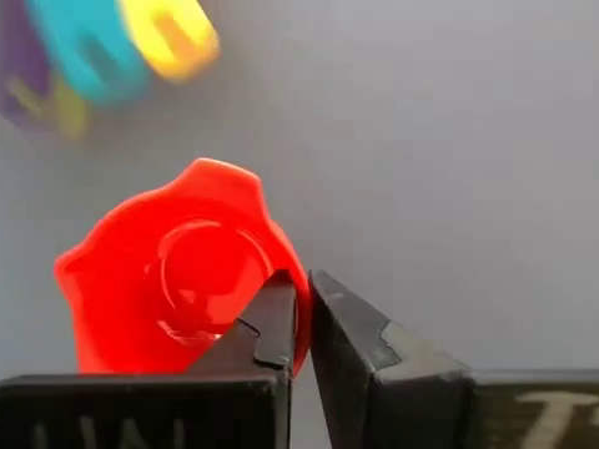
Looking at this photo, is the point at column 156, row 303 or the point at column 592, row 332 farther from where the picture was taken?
the point at column 592, row 332

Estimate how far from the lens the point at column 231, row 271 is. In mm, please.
117 mm

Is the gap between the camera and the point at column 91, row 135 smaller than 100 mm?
no

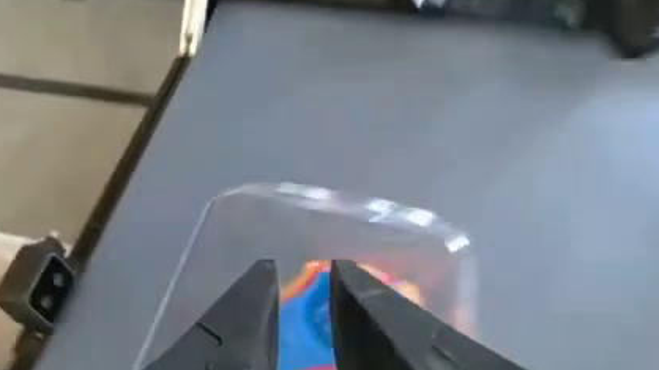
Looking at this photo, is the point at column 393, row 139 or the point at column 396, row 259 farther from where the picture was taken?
the point at column 393, row 139

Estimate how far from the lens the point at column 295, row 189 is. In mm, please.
436 mm

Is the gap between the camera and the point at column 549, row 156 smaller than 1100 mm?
yes

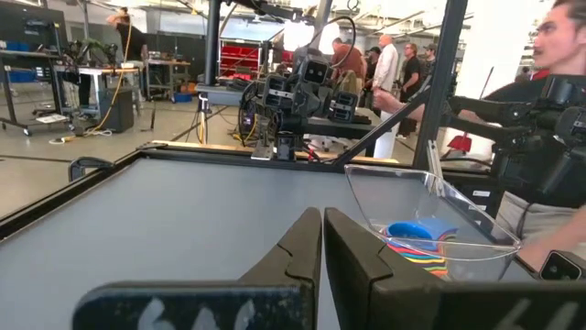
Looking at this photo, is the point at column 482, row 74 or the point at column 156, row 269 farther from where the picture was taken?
the point at column 482, row 74

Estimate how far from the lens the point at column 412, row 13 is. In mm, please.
3975 mm

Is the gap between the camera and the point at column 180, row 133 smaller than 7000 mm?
yes

